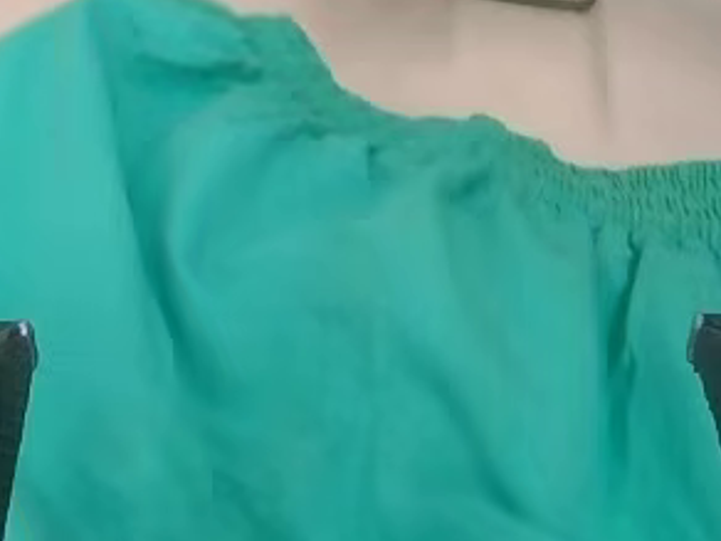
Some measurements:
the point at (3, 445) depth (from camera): 0.094 m
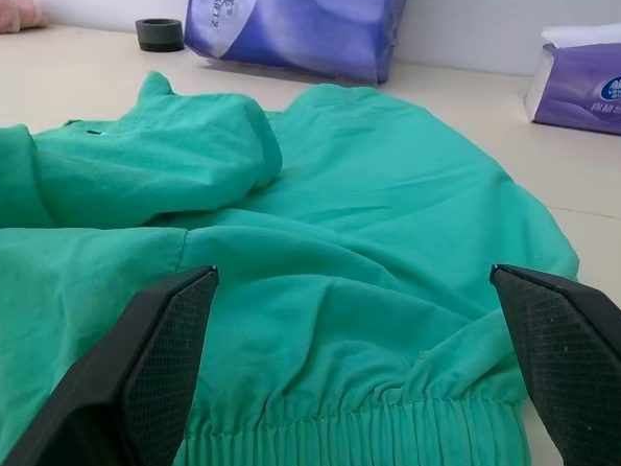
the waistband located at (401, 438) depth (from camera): 0.111 m
